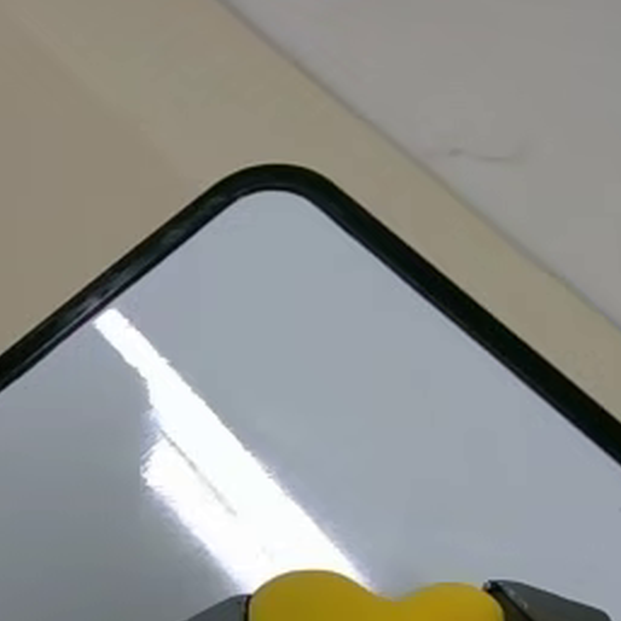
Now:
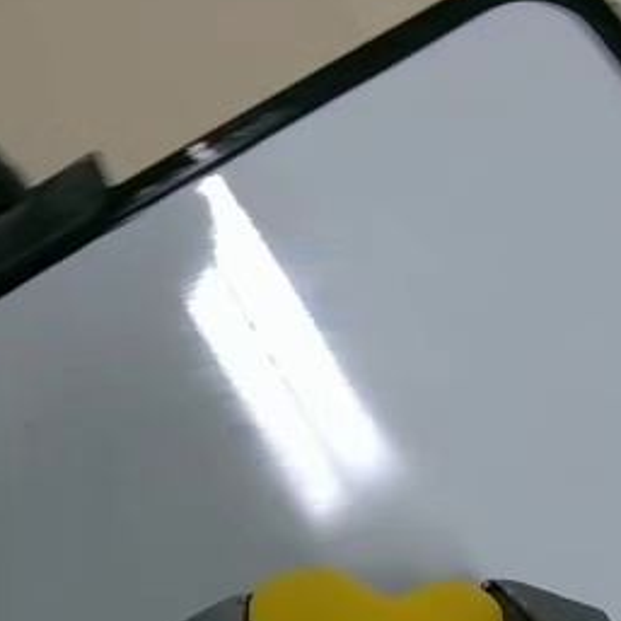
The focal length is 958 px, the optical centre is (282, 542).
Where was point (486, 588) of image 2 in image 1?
on the gripper
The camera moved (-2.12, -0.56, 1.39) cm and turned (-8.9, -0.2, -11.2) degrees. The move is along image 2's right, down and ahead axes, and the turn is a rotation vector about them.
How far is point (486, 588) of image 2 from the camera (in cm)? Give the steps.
Same point in image 1: it moves with the camera, so can't triangulate
Estimated depth ≈ 10.2 cm
